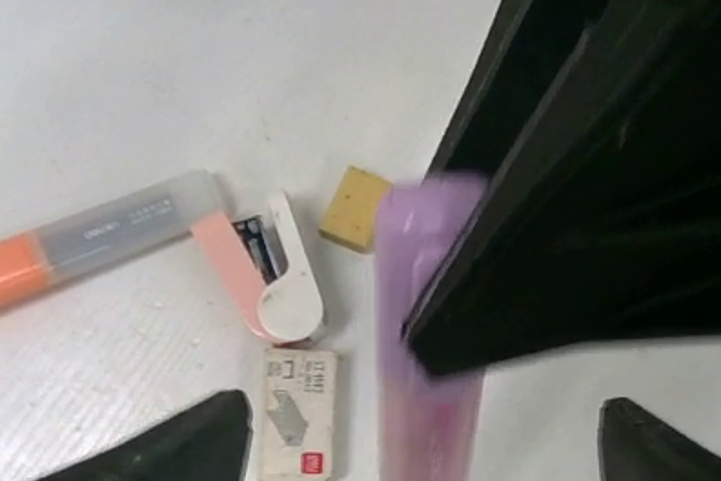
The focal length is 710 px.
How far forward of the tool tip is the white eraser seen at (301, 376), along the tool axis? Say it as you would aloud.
Nine centimetres.
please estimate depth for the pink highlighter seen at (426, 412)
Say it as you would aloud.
Fifteen centimetres.
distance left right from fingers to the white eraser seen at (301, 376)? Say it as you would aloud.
Left: five centimetres.
